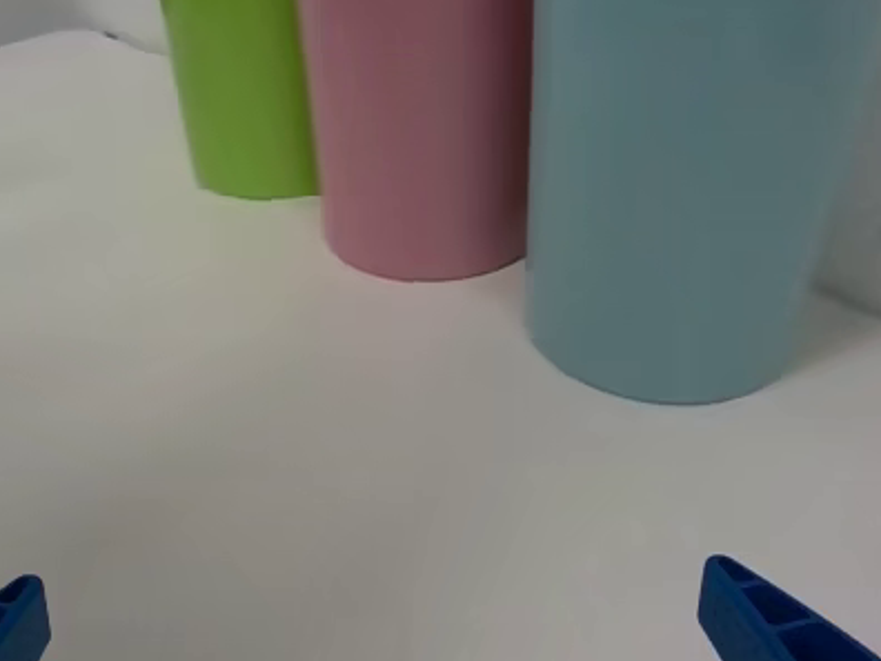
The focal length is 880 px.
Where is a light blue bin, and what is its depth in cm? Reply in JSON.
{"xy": [699, 94], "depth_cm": 35.0}
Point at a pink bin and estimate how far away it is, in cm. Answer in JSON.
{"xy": [412, 10], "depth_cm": 45.2}
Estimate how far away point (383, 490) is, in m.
0.410
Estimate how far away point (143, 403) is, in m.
0.472
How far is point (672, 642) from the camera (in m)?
0.336
